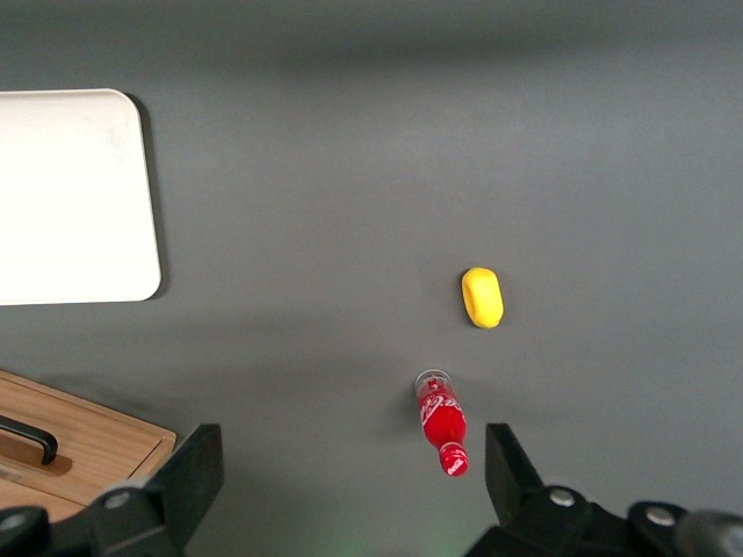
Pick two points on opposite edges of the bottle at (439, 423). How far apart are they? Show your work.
Real size ~ 5.0 cm
Edge pixels: (422, 428), (464, 417)
Apparent size = sqrt((464 - 422)**2 + (428 - 417)**2) = 43 px
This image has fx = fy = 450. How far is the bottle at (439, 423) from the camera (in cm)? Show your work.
Distance = focal length * real size / apparent size = 450 * 5.0 / 43 = 52.3 cm
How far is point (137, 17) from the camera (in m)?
0.533
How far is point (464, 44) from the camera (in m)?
0.547
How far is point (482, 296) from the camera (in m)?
0.567
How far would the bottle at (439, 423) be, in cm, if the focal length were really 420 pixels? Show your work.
Distance = focal length * real size / apparent size = 420 * 5.0 / 43 = 48.8 cm
